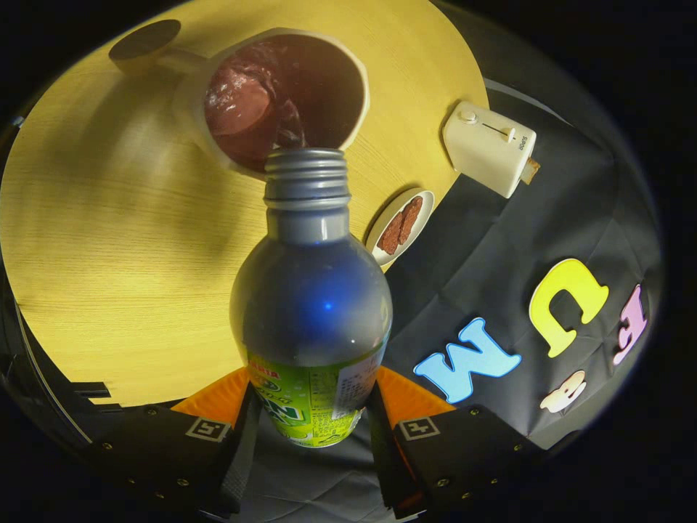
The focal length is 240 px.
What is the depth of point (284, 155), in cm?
6.6
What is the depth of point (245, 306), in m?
0.079
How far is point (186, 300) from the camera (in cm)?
27.4
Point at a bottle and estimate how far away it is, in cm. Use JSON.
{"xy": [312, 295], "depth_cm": 7.1}
